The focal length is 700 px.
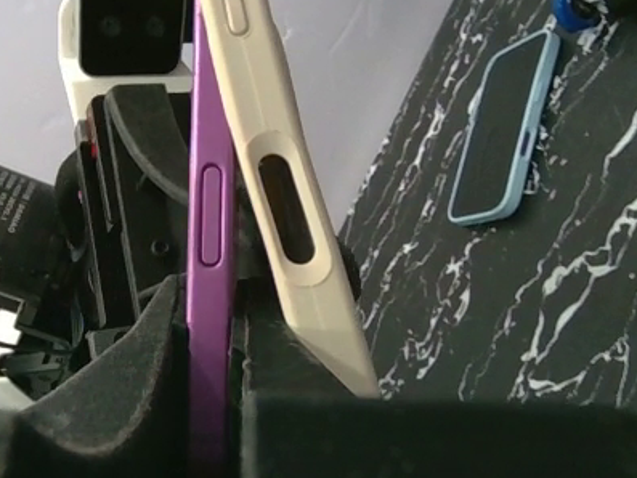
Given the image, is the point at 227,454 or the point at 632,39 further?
the point at 632,39

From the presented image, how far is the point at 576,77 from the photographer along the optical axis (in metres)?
0.49

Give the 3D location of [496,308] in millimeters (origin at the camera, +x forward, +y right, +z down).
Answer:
(480, 117, 46)

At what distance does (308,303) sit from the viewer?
0.372 ft

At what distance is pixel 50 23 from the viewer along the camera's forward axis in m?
0.67

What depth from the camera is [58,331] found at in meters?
0.34

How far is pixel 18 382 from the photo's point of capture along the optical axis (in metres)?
0.36

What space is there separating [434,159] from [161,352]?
0.56 m

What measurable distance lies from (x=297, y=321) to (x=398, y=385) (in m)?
0.46

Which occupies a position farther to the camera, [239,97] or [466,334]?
[466,334]

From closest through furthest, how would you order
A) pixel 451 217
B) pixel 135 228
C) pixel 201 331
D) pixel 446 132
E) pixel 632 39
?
pixel 201 331, pixel 135 228, pixel 632 39, pixel 451 217, pixel 446 132

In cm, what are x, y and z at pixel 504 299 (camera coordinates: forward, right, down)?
(47.6, 12.2, 3.9)

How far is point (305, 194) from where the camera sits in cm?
11.7

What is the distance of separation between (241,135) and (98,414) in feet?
0.19

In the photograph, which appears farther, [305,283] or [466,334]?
[466,334]

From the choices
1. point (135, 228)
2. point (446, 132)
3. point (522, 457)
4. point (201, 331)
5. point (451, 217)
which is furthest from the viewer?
point (446, 132)

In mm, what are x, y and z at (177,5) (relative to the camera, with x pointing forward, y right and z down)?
(269, -56, -93)

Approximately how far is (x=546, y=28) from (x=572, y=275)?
227 mm

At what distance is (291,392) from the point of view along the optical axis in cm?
8.4

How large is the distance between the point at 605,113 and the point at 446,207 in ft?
0.54

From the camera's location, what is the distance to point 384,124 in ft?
2.58

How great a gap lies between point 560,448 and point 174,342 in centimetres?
7.6

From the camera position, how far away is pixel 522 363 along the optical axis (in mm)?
439
